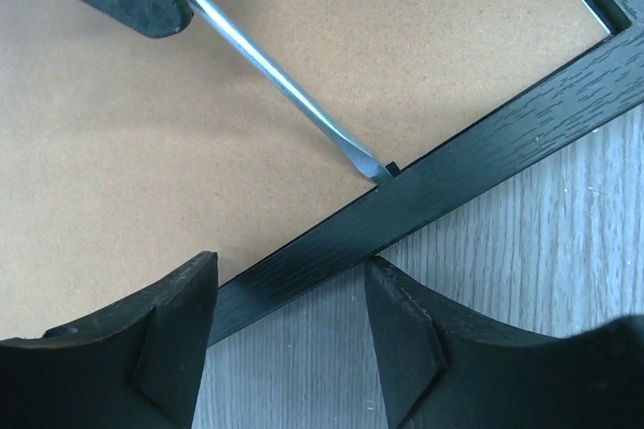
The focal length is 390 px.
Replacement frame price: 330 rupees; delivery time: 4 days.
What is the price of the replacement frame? 330 rupees
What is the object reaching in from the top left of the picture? It is a screwdriver with a dark handle and a metal shaft.
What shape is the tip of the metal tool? Flat and wedge-like
Is my end effector aligned on the spot at pixel column 294, row 99 inside 24 mm? Return a boolean. False
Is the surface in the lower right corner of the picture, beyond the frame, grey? Yes, it is grey
